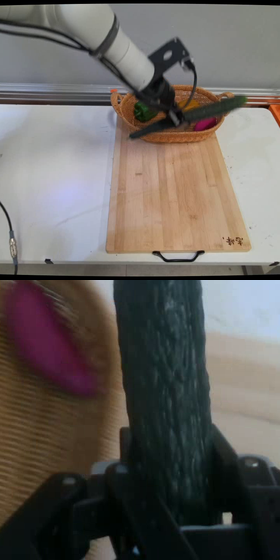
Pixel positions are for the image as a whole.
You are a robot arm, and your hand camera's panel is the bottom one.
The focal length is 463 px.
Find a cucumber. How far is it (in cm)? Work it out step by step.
Position in the image: (161, 345)
Opposite edges: (122, 360), (204, 351)
Apparent span = √((204 − 122)² + (360 − 351)²) = 82 px
Real span ≈ 2.6 cm
Distance from the camera = focal length × real span ÷ apparent span = 463 × 2.6 ÷ 82 = 14.7 cm
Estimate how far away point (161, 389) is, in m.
0.140
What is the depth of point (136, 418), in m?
0.146
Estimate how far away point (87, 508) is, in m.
0.127
